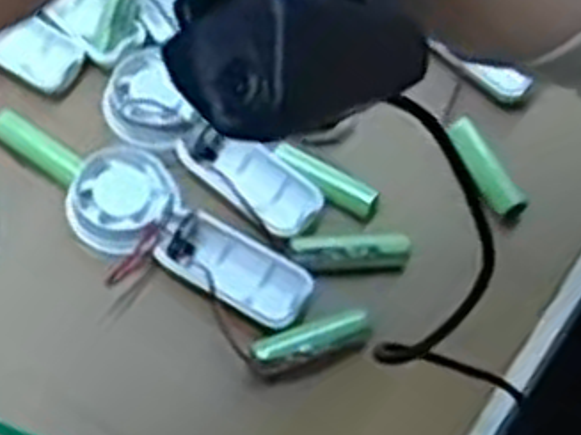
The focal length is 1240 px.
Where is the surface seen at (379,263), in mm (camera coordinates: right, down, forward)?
(38, 20, 531)

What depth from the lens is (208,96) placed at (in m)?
0.266

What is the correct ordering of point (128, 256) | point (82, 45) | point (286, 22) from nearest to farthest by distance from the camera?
point (286, 22), point (128, 256), point (82, 45)

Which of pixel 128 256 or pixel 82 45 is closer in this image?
pixel 128 256

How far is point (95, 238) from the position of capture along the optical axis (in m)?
0.516

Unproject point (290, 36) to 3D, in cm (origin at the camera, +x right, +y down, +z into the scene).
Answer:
(0.0, -3.7, 25.9)

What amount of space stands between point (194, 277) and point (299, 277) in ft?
0.144

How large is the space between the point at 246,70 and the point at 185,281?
27.0 centimetres

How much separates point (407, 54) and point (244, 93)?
2.28 inches

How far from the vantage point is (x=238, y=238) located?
52.8 cm

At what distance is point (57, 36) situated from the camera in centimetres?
57.3

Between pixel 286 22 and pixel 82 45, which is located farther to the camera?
pixel 82 45

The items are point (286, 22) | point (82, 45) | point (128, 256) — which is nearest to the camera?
point (286, 22)

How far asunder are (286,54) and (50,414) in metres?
0.283

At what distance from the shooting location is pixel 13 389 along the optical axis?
50.3cm

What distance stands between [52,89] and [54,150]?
0.037m

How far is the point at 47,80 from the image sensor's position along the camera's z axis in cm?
56.7

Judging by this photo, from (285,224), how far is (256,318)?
0.047 meters

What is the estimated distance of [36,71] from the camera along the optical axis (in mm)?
566

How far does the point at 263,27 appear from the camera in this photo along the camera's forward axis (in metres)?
0.258

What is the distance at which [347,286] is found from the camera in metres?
0.532

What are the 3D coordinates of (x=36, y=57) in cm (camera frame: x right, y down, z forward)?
(-11.6, -7.3, 56.7)
